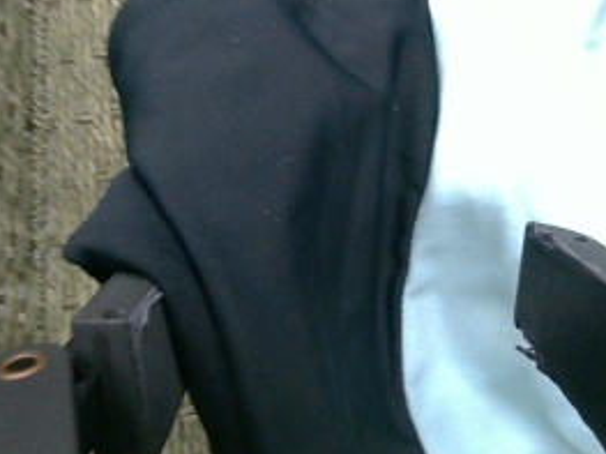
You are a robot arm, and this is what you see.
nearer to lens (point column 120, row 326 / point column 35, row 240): Point column 120, row 326
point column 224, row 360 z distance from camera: 9 cm
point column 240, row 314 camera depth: 9 cm
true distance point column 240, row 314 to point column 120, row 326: 2 cm
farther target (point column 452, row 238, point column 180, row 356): Point column 452, row 238
